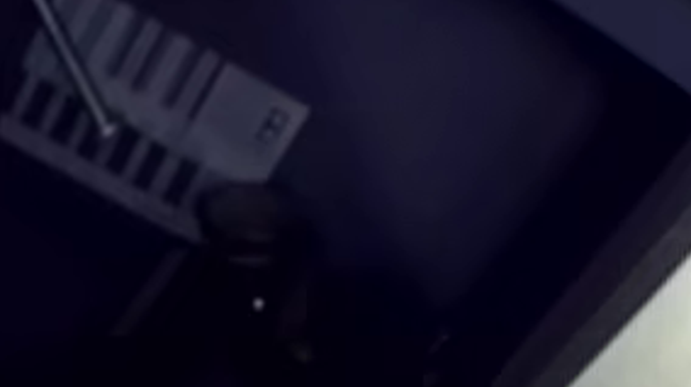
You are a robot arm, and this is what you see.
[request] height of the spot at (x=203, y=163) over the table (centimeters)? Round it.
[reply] 0
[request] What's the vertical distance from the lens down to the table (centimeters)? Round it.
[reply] 15
